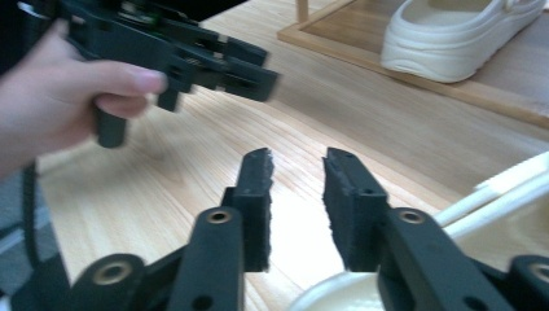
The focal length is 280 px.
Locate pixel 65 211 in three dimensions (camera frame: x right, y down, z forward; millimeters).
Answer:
(-178, 48, 239)

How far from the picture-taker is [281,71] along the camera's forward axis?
33.5 cm

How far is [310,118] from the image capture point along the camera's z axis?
0.271 meters

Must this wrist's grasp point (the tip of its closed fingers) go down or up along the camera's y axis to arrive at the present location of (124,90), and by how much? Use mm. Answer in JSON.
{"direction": "up", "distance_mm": 50}

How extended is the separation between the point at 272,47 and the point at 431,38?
20.7cm

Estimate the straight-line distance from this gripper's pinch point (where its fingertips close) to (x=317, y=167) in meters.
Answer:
0.119

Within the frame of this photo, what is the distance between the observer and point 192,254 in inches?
2.31

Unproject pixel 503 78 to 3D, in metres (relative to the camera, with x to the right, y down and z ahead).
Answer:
(0.216, -0.073, 0.262)

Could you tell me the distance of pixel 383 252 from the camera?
7.1 cm

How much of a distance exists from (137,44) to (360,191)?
0.513ft

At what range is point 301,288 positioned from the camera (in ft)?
0.550

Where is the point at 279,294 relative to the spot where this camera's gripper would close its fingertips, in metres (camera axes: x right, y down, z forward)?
(-0.006, 0.074, 0.055)

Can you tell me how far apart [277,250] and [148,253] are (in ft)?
0.306

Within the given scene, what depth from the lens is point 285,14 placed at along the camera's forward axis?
0.448 m

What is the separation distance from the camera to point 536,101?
8.97 inches

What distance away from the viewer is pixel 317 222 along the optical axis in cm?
19.6

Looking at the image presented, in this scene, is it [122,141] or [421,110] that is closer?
[122,141]

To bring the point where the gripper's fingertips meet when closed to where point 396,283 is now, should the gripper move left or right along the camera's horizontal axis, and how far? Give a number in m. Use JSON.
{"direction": "right", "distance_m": 0.021}

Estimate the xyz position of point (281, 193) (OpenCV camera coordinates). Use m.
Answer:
(0.006, 0.029, 0.217)

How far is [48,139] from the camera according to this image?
0.643 ft

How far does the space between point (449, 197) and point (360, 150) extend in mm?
72

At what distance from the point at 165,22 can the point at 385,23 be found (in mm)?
293

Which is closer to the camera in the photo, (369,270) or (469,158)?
(369,270)

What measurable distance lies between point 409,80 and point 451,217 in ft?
0.684

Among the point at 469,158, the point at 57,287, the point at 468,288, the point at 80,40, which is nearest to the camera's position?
the point at 468,288

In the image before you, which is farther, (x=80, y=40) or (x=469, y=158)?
(x=469, y=158)

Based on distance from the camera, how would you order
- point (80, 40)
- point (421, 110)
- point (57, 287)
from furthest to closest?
point (57, 287) > point (421, 110) > point (80, 40)
